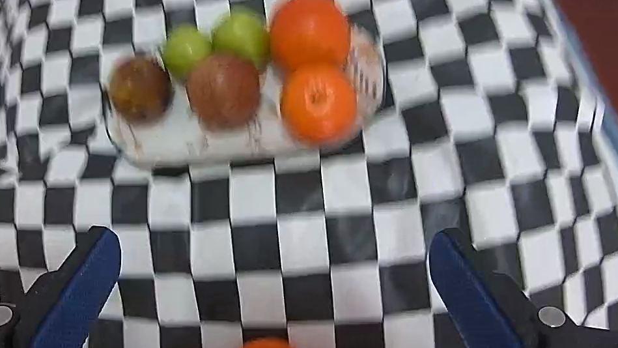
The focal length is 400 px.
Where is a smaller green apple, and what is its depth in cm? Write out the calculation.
Pixel: (187, 45)
Endpoints: (166, 67), (201, 32)
Size in the image = √((201 − 166)² + (67 − 32)²) = 49 px
Actual size ≈ 4.9 cm
Distance from the camera = focal length × actual size / size in the image = 400 × 4.9 / 49 = 40.0 cm
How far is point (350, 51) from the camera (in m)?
0.386
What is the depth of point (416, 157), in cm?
31.2
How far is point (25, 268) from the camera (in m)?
0.329
